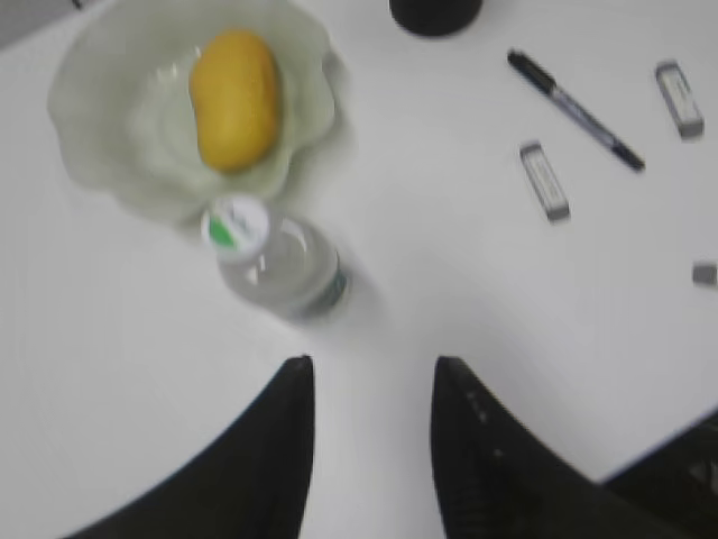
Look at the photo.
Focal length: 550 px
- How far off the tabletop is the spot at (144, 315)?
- It's 0.0 in up.
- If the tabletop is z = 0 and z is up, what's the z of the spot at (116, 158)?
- It's 1.1 in up.
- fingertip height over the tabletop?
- The tips are 10.3 in up.
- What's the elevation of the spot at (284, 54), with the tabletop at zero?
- Its height is 1.0 in.
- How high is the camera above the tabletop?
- The camera is at 15.2 in.
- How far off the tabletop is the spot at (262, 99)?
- Its height is 1.6 in.
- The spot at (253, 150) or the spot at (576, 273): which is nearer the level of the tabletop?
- It's the spot at (576, 273).
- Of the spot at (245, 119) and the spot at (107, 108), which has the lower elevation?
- It's the spot at (107, 108).
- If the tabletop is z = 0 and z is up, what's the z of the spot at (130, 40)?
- Its height is 1.1 in.
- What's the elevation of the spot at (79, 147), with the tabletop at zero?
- It's 1.7 in up.
